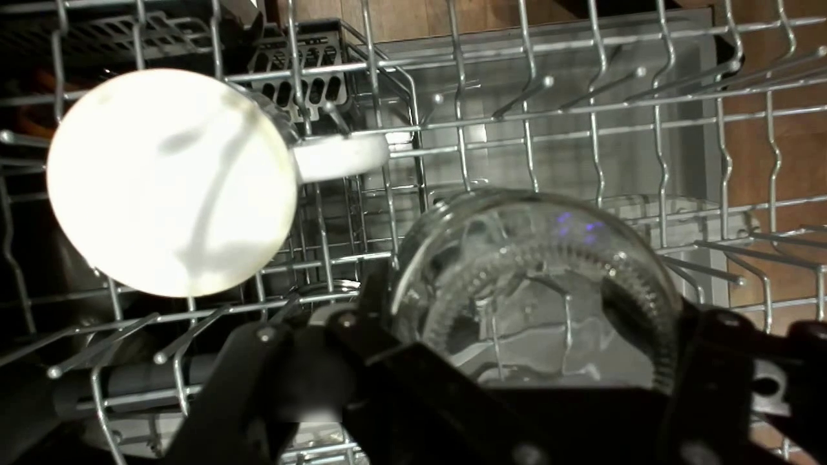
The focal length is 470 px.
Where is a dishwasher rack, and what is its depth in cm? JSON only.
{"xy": [317, 265], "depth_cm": 28.0}
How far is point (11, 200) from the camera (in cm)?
26.2
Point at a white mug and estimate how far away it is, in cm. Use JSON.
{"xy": [179, 165], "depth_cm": 16.3}
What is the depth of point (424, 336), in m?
0.135
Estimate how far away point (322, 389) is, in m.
0.114
